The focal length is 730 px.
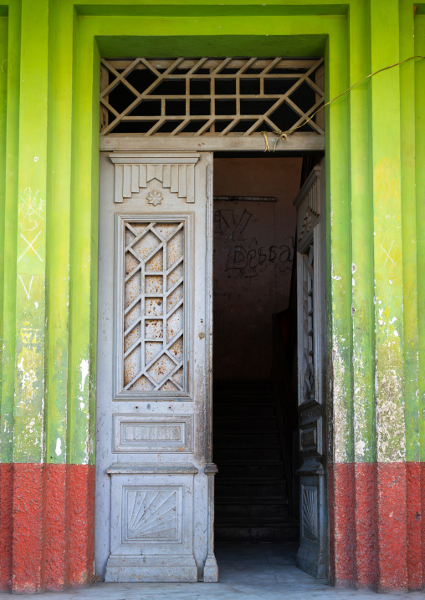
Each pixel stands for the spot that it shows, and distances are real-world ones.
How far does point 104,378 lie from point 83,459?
2.34 feet

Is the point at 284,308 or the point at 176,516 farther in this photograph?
the point at 284,308

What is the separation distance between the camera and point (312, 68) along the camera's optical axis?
243 inches

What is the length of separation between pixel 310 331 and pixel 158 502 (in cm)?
196

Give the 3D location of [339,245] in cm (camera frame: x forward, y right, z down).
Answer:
(571, 99, -43)

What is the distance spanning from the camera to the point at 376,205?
5.52 meters

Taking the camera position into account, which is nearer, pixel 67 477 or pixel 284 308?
pixel 67 477

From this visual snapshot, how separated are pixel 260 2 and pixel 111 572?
462 cm

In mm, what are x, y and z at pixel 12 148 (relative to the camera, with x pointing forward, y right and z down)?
(5754, -1581, -1198)

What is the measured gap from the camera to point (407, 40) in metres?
5.82

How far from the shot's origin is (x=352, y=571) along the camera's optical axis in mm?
5352

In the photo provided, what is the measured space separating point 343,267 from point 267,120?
142cm

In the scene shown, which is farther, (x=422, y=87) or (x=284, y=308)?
(x=284, y=308)

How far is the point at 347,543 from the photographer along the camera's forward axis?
539cm

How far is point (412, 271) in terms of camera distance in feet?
18.3

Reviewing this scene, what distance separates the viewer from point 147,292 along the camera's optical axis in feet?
19.9

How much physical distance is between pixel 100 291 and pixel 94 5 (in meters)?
2.29

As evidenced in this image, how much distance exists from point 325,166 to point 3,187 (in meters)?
2.59

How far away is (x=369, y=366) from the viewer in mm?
5469

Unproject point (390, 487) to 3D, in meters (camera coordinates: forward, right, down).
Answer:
(5.23, 1.28, 1.35)

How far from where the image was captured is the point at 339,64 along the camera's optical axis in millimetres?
5887
